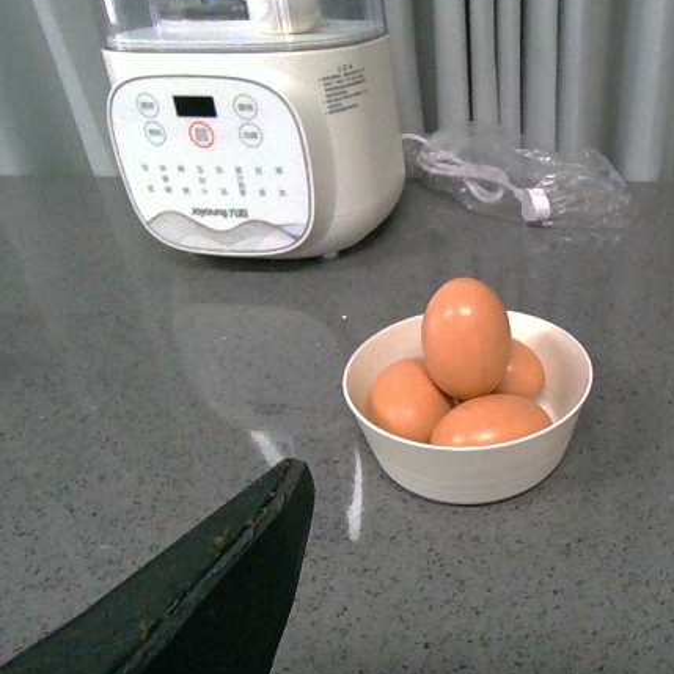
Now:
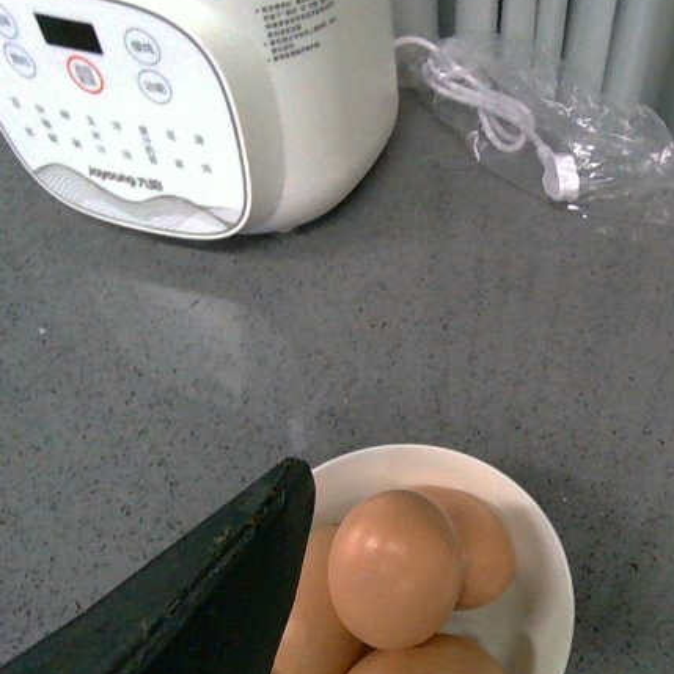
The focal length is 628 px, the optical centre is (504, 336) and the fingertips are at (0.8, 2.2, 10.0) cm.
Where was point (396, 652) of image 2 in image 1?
[472, 402]
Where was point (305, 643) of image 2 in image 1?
[409, 400]
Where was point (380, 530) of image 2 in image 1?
[456, 302]
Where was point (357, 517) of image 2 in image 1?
[437, 302]
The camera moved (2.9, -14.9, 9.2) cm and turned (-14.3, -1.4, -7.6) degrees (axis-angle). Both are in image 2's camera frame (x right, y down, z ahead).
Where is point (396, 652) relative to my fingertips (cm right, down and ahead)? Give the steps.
Match in image 1: (472, 402)
Lens distortion: small
Corrected for the turn = (472, 402) rotated by (14.3, 1.4, 7.6) degrees = (489, 241)
Shift in y = 241 - 652 = -411 px
Pixels from centre = 241 - 336 = -95 px
Depth = (focal length * move down - pixels from centre * move ahead) / shift = (628 * (-14.9) - (-95) * 9.2) / (-411) = (-9357.2 - (-874)) / (-411) = -8483.2 / (-411) = 20.6 cm
Right of the camera = (x - centre x) * depth / focal length = (396 - 504) * 20.6 / 628 = -3.5 cm
Down from the camera = (y - centre y) * depth / focal length = (652 - 336) * 20.6 / 628 = 10.4 cm
Offset = (right, down, depth) - fingertips = (-3.5, 10.4, 20.6) - (0.8, 2.2, 10.0) = (-4.3, 8.2, 10.6) cm
Between the fingers? no
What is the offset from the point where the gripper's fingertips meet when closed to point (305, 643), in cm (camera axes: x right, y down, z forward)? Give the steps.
Match in image 1: (409, 400)
Lens distortion: small
Corrected for the turn = (409, 400) rotated by (14.3, 1.4, 7.6) degrees = (427, 231)
Shift in y = 231 - 643 = -412 px
Pixels from centre = 231 - 336 = -105 px
Depth = (focal length * move down - pixels from centre * move ahead) / shift = (628 * (-14.9) - (-105) * 9.2) / (-412) = (-9357.2 - (-966)) / (-412) = -8391.2 / (-412) = 20.4 cm
Right of the camera = (x - centre x) * depth / focal length = (305 - 504) * 20.4 / 628 = -6.5 cm
Down from the camera = (y - centre y) * depth / focal length = (643 - 336) * 20.4 / 628 = 10.0 cm
Offset = (right, down, depth) - fingertips = (-6.5, 10.0, 20.4) - (0.8, 2.2, 10.0) = (-7.3, 7.8, 10.4) cm
Between the fingers? no
